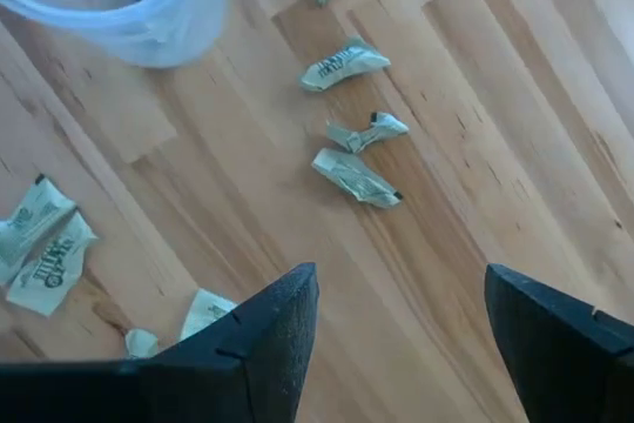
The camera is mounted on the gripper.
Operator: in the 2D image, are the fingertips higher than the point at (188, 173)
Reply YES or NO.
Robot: NO
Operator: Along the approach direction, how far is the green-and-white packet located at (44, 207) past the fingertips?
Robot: About 0.109 meters
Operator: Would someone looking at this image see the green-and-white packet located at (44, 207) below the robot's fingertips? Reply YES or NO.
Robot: NO
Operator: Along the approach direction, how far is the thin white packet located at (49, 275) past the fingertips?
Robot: About 0.095 meters
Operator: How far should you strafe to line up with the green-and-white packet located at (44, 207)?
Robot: Left 0.201 meters
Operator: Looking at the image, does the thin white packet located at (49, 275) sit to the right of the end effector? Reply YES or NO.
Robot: NO
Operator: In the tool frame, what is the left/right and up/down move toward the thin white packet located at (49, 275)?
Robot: Left 0.198 meters; down 0.055 meters
